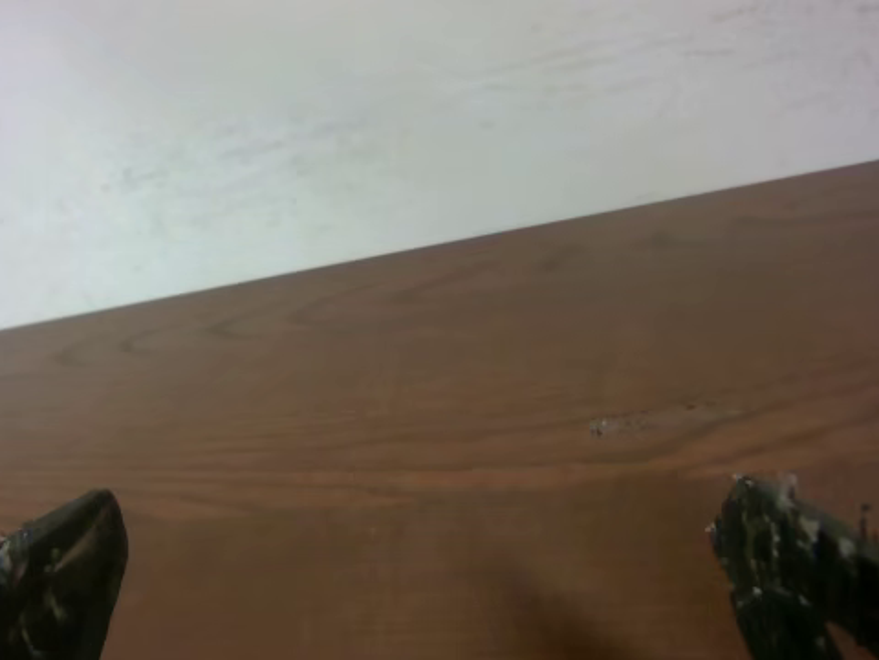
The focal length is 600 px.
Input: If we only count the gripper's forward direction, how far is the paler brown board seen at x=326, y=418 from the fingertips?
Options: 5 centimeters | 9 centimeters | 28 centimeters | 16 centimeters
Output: 28 centimeters
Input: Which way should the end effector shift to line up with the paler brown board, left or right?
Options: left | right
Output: left
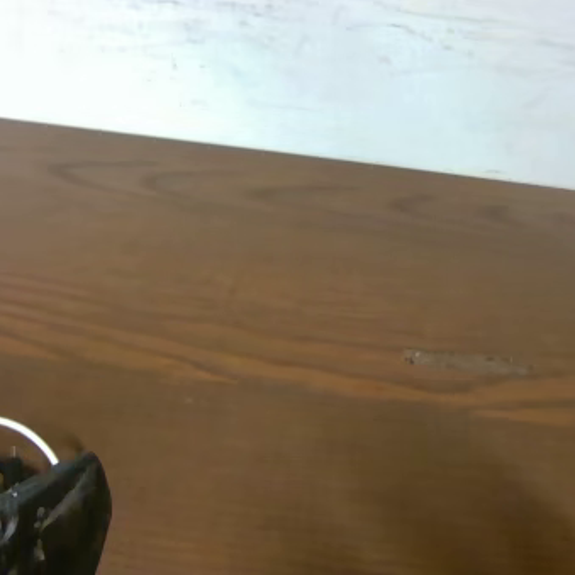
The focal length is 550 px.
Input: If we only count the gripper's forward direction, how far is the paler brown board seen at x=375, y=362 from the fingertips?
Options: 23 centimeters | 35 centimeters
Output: 23 centimeters
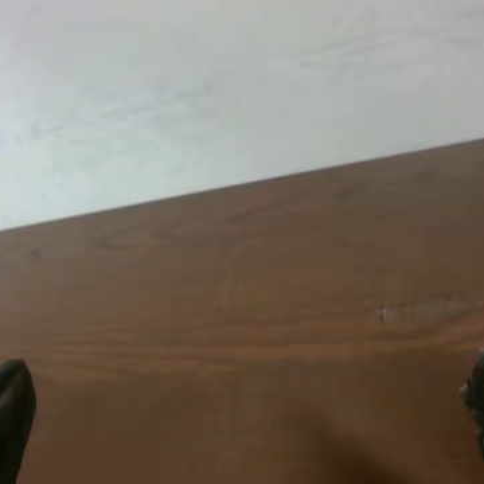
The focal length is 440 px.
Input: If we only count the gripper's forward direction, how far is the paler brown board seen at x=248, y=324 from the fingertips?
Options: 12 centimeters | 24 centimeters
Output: 24 centimeters
